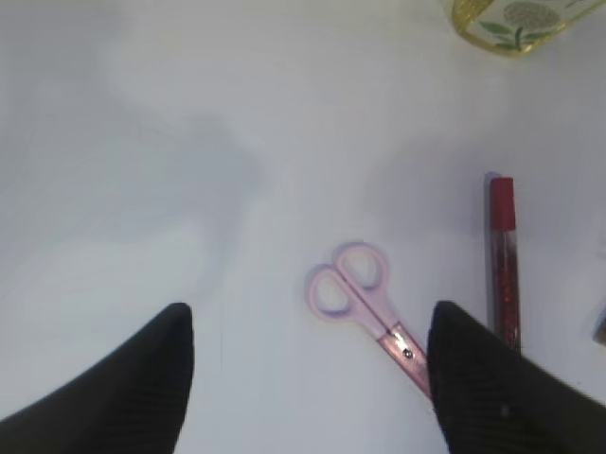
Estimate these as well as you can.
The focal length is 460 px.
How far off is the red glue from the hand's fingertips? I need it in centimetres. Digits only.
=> 19.8
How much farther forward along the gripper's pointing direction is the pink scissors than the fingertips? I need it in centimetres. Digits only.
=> 13.9
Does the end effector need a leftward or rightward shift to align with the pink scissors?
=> right
